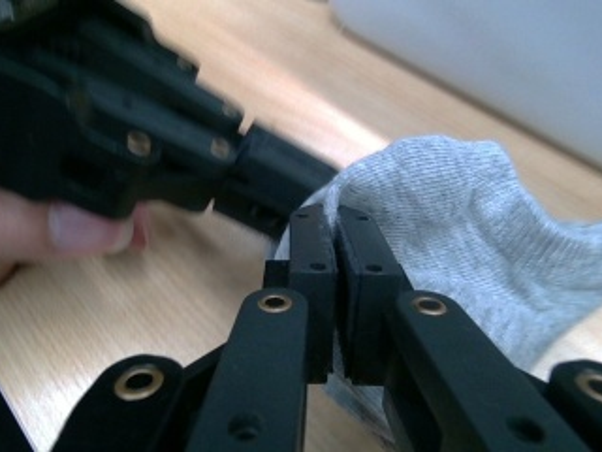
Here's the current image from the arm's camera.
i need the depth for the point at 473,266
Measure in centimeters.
11.4 cm
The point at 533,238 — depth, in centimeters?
10.3 cm
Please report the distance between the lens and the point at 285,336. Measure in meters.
0.062 m
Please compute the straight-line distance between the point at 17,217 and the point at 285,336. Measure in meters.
0.074 m
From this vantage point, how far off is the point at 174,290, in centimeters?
14.2 cm
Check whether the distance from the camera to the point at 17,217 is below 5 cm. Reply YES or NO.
NO
